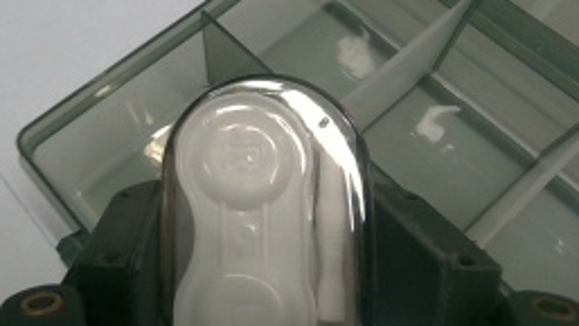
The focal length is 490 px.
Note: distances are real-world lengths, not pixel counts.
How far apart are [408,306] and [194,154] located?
0.04 metres

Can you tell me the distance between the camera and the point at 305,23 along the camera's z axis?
0.19 metres

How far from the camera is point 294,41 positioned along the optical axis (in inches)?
7.41

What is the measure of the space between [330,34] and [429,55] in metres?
0.04

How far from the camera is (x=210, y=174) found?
0.262 ft

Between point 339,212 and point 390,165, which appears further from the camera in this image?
point 390,165

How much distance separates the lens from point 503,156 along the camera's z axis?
174 mm

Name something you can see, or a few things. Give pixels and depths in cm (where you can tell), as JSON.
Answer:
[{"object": "clear oval case", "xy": [264, 237]}, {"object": "grey plastic box", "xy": [530, 154], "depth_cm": 17.5}]

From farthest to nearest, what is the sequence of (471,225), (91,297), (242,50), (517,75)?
(517,75) > (471,225) > (242,50) > (91,297)

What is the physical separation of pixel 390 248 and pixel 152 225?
0.04 metres

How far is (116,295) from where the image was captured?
65mm

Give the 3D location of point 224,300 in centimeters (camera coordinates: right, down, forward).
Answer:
(-1.0, 2.2, 7.5)

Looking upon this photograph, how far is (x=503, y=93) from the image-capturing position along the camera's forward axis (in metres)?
0.18

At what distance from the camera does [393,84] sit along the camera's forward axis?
154mm

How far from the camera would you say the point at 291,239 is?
7.9 cm

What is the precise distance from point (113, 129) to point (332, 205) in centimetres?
9.0

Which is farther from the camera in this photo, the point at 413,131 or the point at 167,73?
the point at 413,131

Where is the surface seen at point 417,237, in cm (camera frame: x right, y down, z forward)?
(1.9, 1.1, 7.7)
